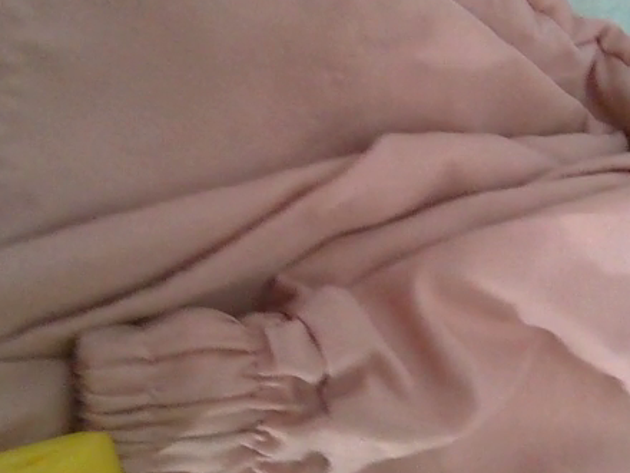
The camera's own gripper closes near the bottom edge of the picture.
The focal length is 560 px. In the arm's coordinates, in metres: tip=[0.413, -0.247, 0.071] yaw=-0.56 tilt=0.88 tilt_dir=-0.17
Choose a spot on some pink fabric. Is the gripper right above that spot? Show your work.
Pink fabric: at (342, 122)
Where the gripper would land: (302, 424)
Offset right in the picture ≈ 0.034 m
Offset up in the picture ≈ 0.059 m
Picture right, in the arm's axes = (cos(yaw), sin(yaw)) = (cos(-0.56), sin(-0.56)) = (0.847, -0.531)
Picture up, in the arm's axes = (-sin(yaw), cos(yaw)) = (0.531, 0.847)
Move = offset right × picture right + offset up × picture up = 0.034 × (0.847, -0.531) + 0.059 × (0.531, 0.847) = (0.060, 0.032) m
Goal = tip + move = (0.413, -0.247) + (0.060, 0.032) = (0.473, -0.215) m
Distance to move = √(0.060² + 0.032²) = 0.068 m
Lined up (within 0.02 m)? 0.068 ≥ 0.02, so no
